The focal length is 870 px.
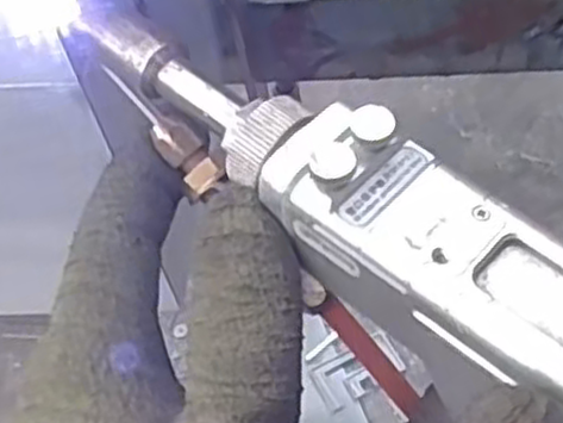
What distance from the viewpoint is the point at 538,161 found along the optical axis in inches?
42.81

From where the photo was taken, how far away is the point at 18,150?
1.104ft

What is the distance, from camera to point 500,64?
58.8 cm

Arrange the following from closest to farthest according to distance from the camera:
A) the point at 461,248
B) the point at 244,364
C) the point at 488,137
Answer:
the point at 461,248 → the point at 244,364 → the point at 488,137

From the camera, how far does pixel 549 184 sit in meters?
1.063

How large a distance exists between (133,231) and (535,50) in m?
0.407

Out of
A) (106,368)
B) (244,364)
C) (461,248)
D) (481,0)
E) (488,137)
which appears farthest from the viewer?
(488,137)

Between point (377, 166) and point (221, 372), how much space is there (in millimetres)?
60

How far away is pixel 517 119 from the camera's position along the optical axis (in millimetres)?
1150

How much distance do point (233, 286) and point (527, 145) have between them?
0.969 metres

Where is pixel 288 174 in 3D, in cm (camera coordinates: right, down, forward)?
(0.2, -0.8, 20.1)

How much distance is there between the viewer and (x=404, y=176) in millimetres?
199

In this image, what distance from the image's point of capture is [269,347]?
20.7 centimetres

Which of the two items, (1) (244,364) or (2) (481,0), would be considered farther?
(2) (481,0)

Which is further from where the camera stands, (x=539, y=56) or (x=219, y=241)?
(x=539, y=56)

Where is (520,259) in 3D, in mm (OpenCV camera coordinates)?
(53, 11, 187)

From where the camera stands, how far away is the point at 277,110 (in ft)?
0.715

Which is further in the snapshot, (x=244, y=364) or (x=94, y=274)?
(x=94, y=274)

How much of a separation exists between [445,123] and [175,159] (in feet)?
3.075

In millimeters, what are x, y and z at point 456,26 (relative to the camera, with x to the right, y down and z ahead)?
(116, -123, 569)

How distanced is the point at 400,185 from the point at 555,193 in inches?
35.91

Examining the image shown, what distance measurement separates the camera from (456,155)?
1.119 meters
